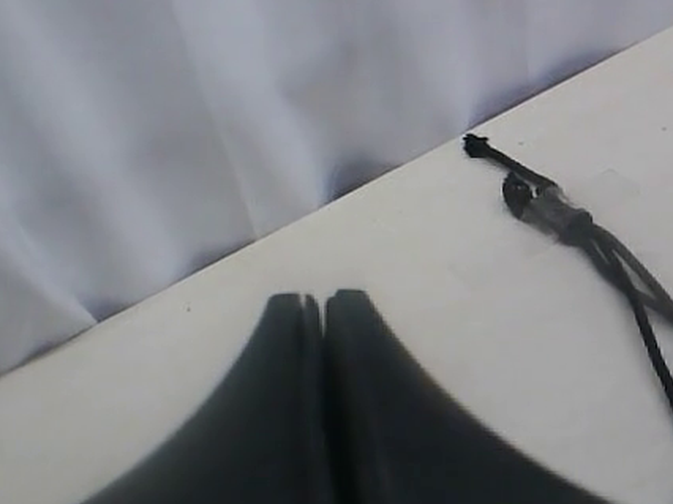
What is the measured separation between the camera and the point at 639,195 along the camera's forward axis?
0.526 metres

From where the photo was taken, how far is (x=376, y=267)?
1.750ft

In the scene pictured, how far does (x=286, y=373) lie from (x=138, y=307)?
486 mm

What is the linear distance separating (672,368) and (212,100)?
30.9 cm

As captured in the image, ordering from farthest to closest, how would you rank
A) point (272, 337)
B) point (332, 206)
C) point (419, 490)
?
point (332, 206)
point (272, 337)
point (419, 490)

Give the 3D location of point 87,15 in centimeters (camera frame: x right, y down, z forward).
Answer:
(-13.7, -13.0, 41.6)

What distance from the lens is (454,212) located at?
0.552 metres

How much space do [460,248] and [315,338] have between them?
43.6 centimetres

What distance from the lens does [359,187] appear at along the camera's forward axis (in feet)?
1.966

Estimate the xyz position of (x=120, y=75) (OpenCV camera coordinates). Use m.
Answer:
(-0.127, -0.104, 0.447)

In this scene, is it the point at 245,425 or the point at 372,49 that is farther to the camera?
the point at 372,49

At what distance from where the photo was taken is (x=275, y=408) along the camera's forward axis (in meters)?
0.083

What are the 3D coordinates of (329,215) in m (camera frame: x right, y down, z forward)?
(-0.005, -0.027, 0.577)

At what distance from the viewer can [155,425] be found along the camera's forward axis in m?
0.488

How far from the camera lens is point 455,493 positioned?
0.066 m

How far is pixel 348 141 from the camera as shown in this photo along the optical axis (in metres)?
0.567

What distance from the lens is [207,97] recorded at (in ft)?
1.584

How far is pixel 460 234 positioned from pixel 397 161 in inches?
3.71

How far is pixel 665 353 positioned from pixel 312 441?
1.355 feet

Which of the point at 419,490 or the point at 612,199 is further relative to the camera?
the point at 612,199

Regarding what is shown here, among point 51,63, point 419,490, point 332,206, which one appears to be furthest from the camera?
point 332,206

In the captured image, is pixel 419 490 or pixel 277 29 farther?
pixel 277 29

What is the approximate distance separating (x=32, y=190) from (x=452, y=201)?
0.929 ft
